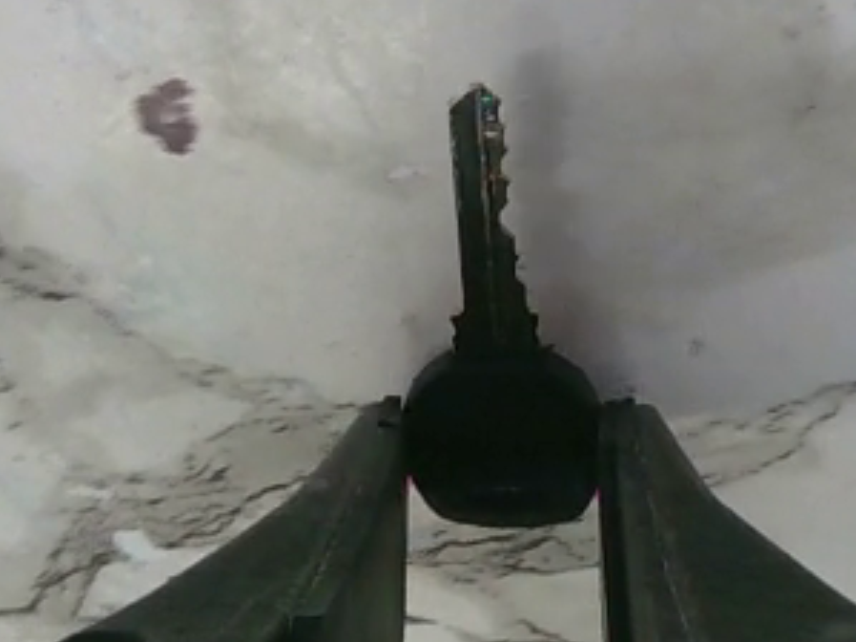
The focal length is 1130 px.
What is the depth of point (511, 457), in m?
0.143
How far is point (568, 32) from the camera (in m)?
0.129
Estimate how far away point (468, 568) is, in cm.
17.7
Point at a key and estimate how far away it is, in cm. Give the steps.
Position in the image: (499, 419)
Endpoints: (501, 98), (501, 525)
Size in the image = 525 - 98 = 427 px
Real size ≈ 5.5 cm
Depth = focal length · real size / size in the image = 1130 · 5.5 / 427 = 14.6 cm
